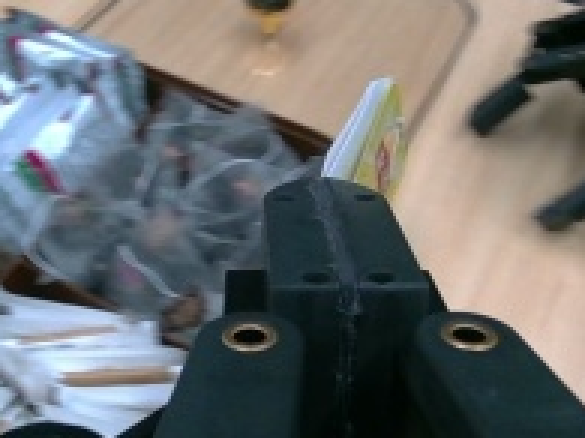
Where along the depth axis is pixel (x=235, y=160), counting from the camera?
1. 31.0 centimetres 2. 65.0 centimetres
1
Of pixel (x=511, y=22) and pixel (x=475, y=277), which is a longer way from the camera?
1. pixel (x=475, y=277) 2. pixel (x=511, y=22)
2
Is pixel (x=55, y=76) nearer the camera than pixel (x=466, y=133), or is it the reverse?
1. pixel (x=55, y=76) 2. pixel (x=466, y=133)
1
